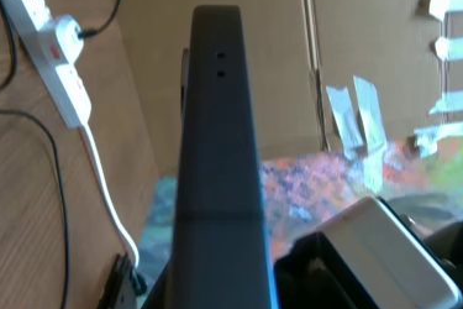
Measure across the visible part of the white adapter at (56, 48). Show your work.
True size ≈ 6.5 cm
Edges: (32, 61), (78, 37)
Apparent size = √((78 − 32)² + (61 − 37)²) = 52 px
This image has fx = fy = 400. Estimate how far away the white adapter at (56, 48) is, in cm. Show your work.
Depth = focal length × true size / apparent size = 400 × 6.5 / 52 = 50.0 cm
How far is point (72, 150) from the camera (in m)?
0.575
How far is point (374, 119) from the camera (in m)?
1.047
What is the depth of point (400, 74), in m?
0.998
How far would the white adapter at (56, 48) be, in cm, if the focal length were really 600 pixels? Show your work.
Depth = focal length × true size / apparent size = 600 × 6.5 / 52 = 75.0 cm
